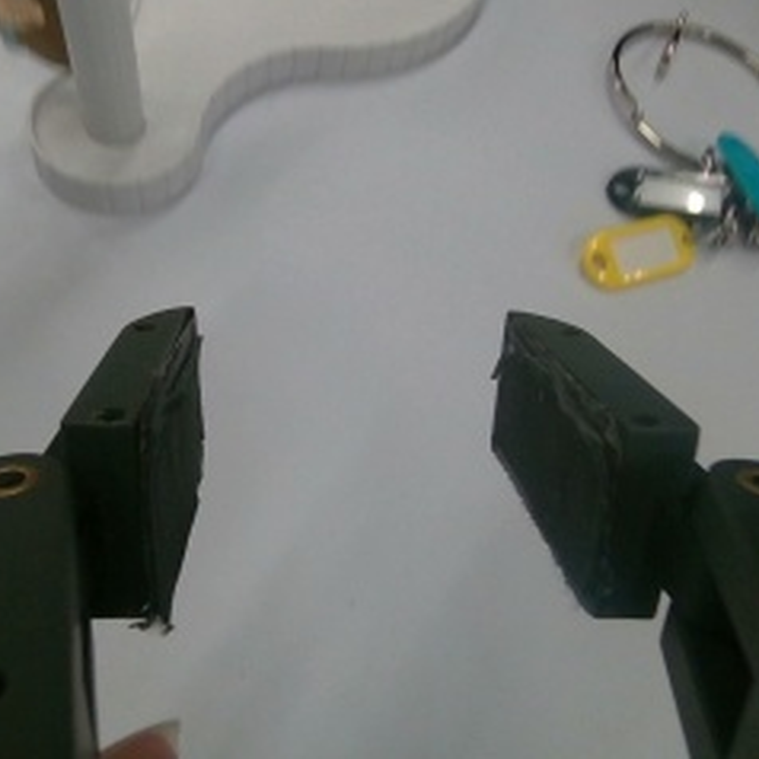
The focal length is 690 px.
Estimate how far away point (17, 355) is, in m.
0.21
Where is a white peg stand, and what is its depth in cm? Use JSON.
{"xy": [129, 116], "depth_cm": 22.7}
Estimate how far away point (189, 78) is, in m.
0.25
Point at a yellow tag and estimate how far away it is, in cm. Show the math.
Pixel: (642, 250)
Edge pixels: (630, 225), (645, 280)
Size in pixels = √((645 − 630)² + (280 − 225)²) = 57 px
Actual size ≈ 2.1 cm
Distance from the camera = focal length × actual size ÷ size in pixels = 690 × 2.1 ÷ 57 = 25.4 cm
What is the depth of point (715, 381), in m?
0.24
